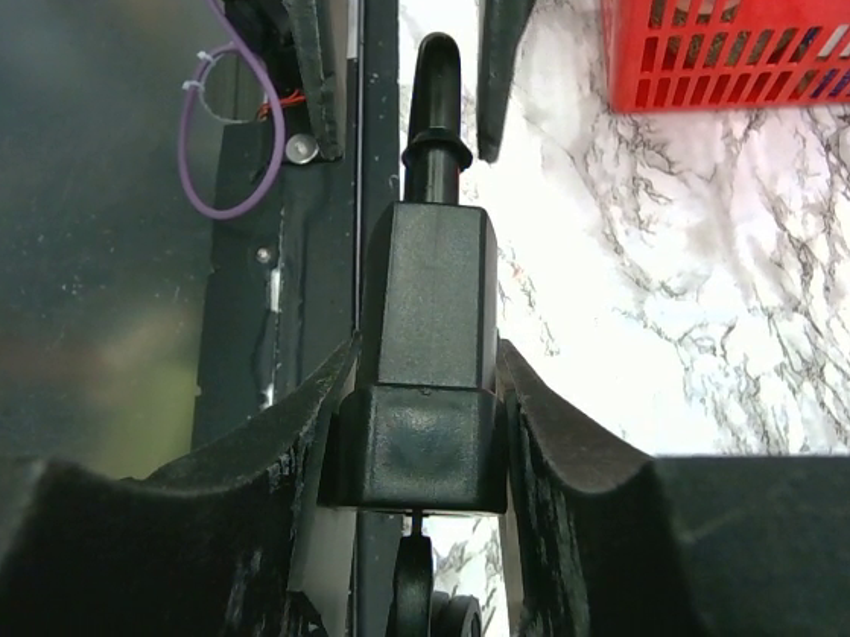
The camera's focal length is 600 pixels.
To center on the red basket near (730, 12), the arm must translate right.
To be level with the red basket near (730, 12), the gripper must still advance eleven inches.
